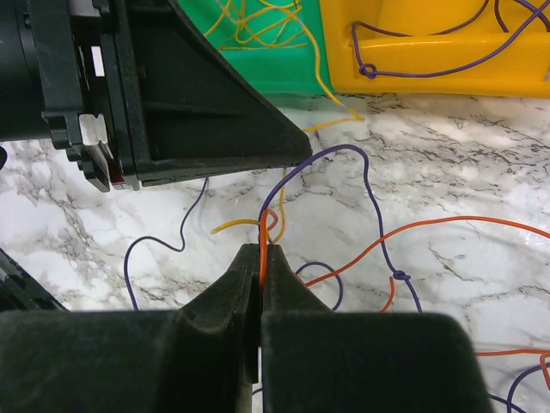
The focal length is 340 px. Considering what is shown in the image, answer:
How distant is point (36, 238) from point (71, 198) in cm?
7.2

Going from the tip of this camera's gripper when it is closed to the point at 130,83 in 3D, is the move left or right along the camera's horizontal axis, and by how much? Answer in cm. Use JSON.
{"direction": "left", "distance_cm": 4.5}

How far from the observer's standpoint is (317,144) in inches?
9.55

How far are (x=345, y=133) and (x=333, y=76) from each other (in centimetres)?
5.0

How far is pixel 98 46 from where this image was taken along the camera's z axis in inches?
4.97

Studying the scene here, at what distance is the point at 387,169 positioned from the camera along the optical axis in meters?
0.219

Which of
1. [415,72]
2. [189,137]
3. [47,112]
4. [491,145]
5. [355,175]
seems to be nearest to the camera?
[47,112]

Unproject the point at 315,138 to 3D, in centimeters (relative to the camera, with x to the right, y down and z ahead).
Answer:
(2.8, -5.0, 24.4)

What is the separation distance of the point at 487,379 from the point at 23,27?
25.7 centimetres

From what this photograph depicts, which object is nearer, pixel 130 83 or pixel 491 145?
pixel 130 83

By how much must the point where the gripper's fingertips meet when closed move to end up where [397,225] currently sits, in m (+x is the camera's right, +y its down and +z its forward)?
(0.082, -0.009, 0.063)

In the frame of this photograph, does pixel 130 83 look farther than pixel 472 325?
No

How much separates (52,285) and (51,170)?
0.425ft

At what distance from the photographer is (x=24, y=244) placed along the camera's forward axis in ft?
1.276

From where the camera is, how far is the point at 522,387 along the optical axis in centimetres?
17.5

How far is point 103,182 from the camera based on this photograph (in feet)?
0.425

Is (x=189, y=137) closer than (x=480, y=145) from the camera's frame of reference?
Yes

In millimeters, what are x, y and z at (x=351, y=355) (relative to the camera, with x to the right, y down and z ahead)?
(7, 14, 31)

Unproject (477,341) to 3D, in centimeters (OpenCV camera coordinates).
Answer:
(11.1, 7.4, 18.6)

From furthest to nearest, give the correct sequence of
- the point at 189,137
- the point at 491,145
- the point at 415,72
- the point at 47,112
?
the point at 491,145
the point at 415,72
the point at 189,137
the point at 47,112

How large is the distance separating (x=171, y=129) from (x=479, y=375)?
0.421ft

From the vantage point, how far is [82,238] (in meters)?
0.345

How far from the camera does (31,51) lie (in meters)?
0.106

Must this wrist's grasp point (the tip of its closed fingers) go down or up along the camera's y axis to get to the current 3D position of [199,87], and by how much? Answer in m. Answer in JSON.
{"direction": "up", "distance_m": 0.070}

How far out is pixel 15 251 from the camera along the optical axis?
396 mm

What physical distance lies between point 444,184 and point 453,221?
23 millimetres

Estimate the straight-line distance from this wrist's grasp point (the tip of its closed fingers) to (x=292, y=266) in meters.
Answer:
0.094
